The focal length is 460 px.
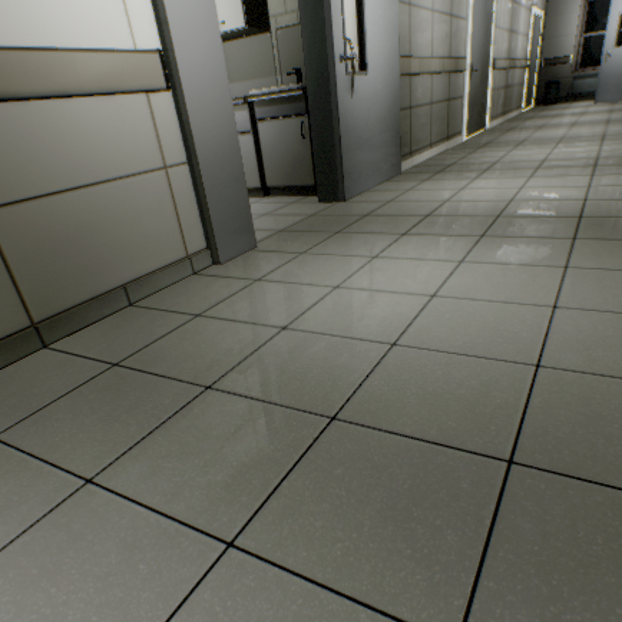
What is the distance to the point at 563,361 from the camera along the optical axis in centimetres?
150

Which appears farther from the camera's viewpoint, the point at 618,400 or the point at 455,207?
the point at 455,207

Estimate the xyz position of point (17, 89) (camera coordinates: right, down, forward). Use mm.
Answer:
(-1153, -852, 1923)

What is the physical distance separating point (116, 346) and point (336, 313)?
3.23 feet

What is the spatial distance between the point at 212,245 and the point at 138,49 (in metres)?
1.04

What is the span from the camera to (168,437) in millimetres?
1359

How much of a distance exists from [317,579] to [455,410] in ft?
2.18

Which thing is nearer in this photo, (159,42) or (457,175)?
(159,42)

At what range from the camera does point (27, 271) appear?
2032 millimetres

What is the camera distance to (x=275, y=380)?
1.60 meters

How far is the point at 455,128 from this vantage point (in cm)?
749

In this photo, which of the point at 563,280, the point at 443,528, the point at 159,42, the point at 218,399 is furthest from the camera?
the point at 159,42

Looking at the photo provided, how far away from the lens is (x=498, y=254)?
8.43 feet

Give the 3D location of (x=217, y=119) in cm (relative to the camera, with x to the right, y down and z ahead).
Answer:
(-55, -110, 285)

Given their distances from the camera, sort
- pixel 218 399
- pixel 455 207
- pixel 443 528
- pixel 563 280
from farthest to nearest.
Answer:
pixel 455 207, pixel 563 280, pixel 218 399, pixel 443 528

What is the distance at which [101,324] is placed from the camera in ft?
7.47

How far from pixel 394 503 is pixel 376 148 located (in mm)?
4345

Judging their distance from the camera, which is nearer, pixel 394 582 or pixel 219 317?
pixel 394 582

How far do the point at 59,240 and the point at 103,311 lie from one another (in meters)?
0.39

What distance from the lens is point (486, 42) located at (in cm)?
842

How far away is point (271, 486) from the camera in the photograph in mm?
1120

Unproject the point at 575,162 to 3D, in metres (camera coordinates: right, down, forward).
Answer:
(2.70, -1.47, 4.90)

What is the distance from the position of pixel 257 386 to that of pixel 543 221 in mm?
2397
